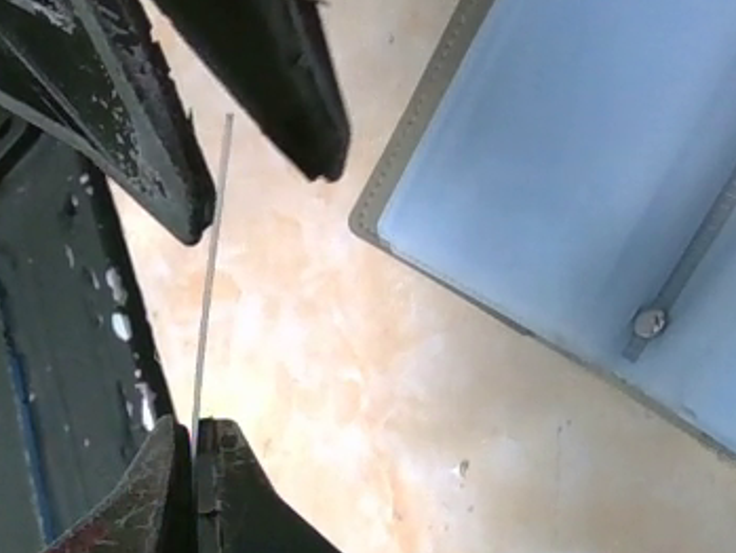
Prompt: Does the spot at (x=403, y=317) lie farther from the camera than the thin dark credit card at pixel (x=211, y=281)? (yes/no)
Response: No

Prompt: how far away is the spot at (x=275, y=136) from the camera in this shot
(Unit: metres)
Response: 0.155

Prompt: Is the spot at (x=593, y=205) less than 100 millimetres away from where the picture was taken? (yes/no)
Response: No

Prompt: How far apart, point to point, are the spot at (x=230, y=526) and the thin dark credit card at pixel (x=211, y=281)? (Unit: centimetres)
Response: 19.7

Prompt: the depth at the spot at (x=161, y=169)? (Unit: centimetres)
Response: 13.4

